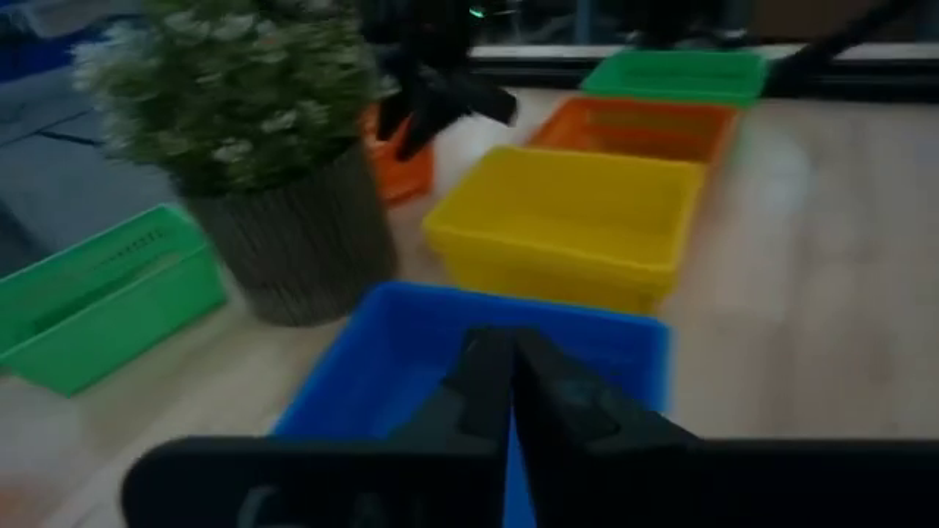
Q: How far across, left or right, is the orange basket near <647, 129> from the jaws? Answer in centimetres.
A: Roughly 15.8 cm to the right.
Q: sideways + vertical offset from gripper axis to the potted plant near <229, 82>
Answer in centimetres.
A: Shift 13.8 cm to the left and 6.3 cm up.
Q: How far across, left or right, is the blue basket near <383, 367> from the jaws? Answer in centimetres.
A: Roughly 6.1 cm to the left.
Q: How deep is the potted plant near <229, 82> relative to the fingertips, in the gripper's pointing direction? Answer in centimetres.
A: Around 16.7 cm to go.
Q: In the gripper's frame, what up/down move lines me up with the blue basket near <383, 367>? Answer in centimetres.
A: The TCP, moving up or down in the end effector's frame to center on the blue basket near <383, 367>, needs to go 8.9 cm down.
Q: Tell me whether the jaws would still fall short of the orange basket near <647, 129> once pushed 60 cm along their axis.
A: no
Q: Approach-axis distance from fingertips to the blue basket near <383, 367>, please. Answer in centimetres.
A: Approximately 13.8 cm.
